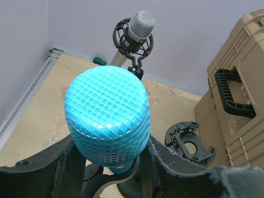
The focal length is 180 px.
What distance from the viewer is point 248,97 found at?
402 mm

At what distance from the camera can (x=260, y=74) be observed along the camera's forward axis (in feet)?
1.25

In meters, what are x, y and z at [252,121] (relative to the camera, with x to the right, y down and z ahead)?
(0.245, 0.046, 0.368)

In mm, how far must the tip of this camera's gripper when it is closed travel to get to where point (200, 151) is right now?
310

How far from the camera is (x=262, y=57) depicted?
39.0 cm

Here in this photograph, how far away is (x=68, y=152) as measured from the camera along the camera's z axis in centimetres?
8.6

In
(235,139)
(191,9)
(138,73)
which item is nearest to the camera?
(138,73)

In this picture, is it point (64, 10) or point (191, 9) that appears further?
point (64, 10)

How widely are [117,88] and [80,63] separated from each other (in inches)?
28.44

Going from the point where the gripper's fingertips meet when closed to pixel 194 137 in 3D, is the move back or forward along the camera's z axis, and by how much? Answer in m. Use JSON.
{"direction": "forward", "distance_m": 0.263}

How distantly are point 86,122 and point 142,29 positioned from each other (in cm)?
30.9

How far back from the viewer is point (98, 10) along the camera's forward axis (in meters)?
0.64

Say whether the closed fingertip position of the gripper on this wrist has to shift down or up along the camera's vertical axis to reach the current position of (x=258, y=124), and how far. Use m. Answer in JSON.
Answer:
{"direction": "down", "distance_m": 0.024}

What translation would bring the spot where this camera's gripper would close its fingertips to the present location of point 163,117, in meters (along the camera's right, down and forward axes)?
(0.137, 0.046, 0.550)

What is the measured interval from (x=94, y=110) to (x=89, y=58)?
75.6cm

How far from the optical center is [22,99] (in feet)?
1.90

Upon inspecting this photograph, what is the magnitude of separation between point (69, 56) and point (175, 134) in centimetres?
58.3

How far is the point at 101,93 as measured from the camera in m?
0.07

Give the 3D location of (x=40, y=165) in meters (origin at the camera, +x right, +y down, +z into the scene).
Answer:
(-0.036, 0.026, 0.067)

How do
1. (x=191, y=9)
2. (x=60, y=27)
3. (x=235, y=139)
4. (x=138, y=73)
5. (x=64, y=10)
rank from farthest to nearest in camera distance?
(x=60, y=27) → (x=64, y=10) → (x=191, y=9) → (x=235, y=139) → (x=138, y=73)

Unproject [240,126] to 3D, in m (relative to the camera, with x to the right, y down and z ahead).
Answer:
(0.251, 0.065, 0.419)

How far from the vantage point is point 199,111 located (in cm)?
72.9

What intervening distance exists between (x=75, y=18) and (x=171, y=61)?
425 mm

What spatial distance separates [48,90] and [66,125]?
6.07 inches

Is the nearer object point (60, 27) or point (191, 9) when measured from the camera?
point (191, 9)

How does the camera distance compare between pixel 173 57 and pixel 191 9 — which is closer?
pixel 191 9

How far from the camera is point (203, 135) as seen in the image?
65.2 centimetres
